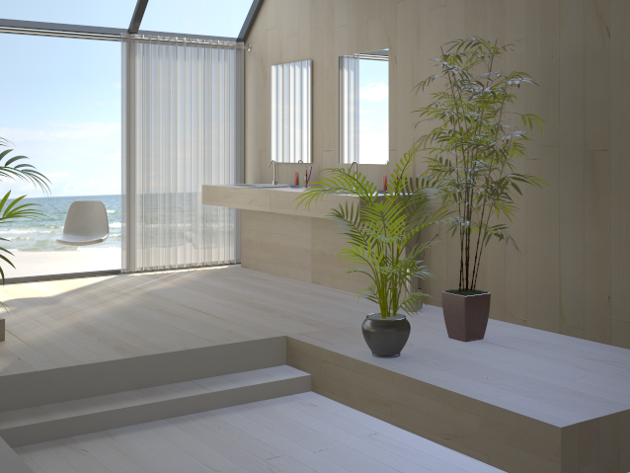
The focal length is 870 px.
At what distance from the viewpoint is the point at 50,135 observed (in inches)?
677

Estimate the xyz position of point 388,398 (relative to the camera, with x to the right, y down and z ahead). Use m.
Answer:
(0.37, 0.80, 4.43)

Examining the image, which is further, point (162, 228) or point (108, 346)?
point (162, 228)

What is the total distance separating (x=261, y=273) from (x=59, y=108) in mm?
10799

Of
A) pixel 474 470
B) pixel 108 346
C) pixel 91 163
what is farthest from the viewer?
pixel 91 163

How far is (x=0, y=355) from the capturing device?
4769 mm

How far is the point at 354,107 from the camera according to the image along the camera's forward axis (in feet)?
22.4

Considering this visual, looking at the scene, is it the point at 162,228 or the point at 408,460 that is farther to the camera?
the point at 162,228

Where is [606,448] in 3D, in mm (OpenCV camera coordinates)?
(1201, 869, 3667)

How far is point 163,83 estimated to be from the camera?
7.71 meters

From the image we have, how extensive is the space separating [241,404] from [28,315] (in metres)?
1.91

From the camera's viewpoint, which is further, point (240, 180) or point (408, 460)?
point (240, 180)

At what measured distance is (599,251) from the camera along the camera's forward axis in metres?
4.93

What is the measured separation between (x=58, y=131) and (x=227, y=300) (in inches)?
470

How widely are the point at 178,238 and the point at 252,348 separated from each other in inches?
120

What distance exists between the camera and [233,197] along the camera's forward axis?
24.4 ft

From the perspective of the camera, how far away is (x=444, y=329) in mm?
5374

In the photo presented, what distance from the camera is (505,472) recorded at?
377cm

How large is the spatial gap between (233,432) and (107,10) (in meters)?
14.6

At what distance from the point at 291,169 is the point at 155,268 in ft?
4.91

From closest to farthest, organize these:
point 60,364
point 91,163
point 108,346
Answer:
point 60,364 → point 108,346 → point 91,163

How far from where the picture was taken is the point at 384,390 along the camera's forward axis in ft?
14.6

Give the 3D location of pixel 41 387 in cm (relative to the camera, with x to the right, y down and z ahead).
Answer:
(-135, 74, 446)
